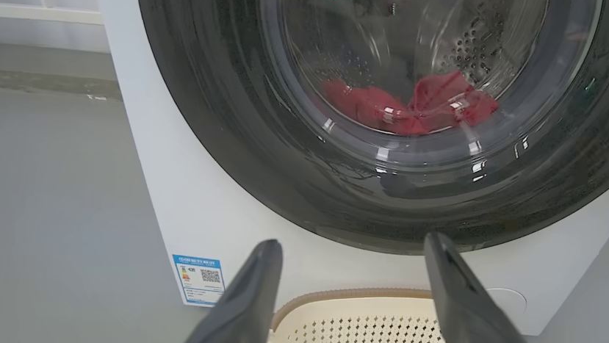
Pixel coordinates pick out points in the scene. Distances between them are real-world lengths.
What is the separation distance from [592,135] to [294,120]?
28.2 centimetres

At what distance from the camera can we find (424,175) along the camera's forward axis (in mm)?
370

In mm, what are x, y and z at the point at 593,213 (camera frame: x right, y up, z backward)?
(332, -48, -366)

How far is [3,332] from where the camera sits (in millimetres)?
540

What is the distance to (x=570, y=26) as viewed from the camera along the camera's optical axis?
0.954 ft

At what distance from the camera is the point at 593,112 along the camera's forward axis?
0.285 metres

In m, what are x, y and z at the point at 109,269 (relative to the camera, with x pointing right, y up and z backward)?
(-0.316, -0.162, -0.635)

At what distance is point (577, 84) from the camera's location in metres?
0.291

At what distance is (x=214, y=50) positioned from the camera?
328 millimetres

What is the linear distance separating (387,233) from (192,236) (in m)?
0.247

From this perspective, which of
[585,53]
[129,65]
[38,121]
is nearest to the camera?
[585,53]

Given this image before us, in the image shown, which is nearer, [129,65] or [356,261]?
[129,65]

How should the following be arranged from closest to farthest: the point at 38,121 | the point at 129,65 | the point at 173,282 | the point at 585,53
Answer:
the point at 585,53 < the point at 129,65 < the point at 173,282 < the point at 38,121

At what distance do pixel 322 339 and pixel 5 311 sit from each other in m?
0.466

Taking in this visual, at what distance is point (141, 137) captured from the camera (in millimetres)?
404

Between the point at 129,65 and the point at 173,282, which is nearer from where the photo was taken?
the point at 129,65

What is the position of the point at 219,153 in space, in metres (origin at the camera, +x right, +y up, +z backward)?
(-0.081, 0.017, -0.370)

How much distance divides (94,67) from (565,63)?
1.189 m

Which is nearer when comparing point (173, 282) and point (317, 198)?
point (317, 198)

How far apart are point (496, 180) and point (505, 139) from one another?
0.152 ft

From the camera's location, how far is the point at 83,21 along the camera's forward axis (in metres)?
1.070

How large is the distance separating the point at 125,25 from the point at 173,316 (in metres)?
0.410

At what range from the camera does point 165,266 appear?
0.638m
